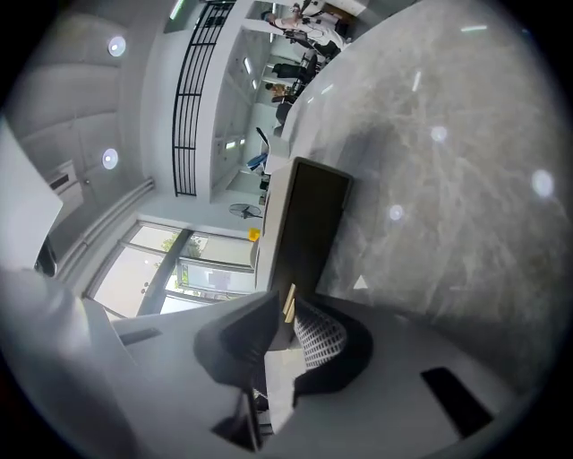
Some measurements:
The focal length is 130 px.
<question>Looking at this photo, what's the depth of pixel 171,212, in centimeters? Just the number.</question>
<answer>329.3</answer>
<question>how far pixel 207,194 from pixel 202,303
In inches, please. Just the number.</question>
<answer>127.7</answer>
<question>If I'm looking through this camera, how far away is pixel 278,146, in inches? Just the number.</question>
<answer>15.3</answer>
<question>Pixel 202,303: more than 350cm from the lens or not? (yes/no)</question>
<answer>No.</answer>
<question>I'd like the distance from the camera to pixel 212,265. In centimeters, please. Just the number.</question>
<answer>282.2</answer>
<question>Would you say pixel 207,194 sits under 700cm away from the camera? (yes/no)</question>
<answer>Yes.</answer>
